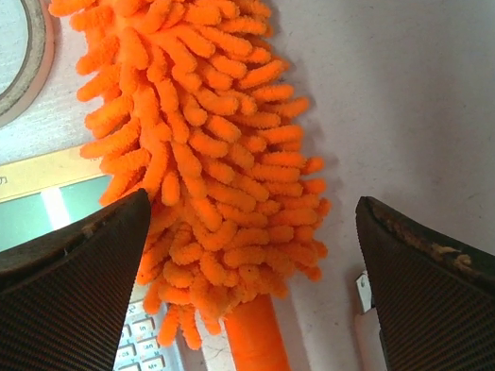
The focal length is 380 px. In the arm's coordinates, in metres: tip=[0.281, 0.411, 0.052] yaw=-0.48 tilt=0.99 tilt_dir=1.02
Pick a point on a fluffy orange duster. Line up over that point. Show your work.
Fluffy orange duster: at (194, 127)
Spot straight below the gripper: (252, 201)
Error right in the picture ≈ -0.025 m
Error up in the picture ≈ 0.029 m
Picture right, in the arm's axes = (cos(yaw), sin(yaw)) = (cos(-0.48), sin(-0.48)) = (0.887, -0.462)
Picture up, in the arm's axes = (-sin(yaw), cos(yaw)) = (0.462, 0.887)
Move = error right × picture right + error up × picture up = -0.025 × (0.887, -0.462) + 0.029 × (0.462, 0.887) = (-0.009, 0.037) m
Goal = tip + move = (0.281, 0.411) + (-0.009, 0.037) = (0.272, 0.448) m
Length of the move = √((-0.009)² + 0.037²) = 0.038 m
Lined up to begin with (within 0.02 m)? 0.038 ≥ 0.02, so no
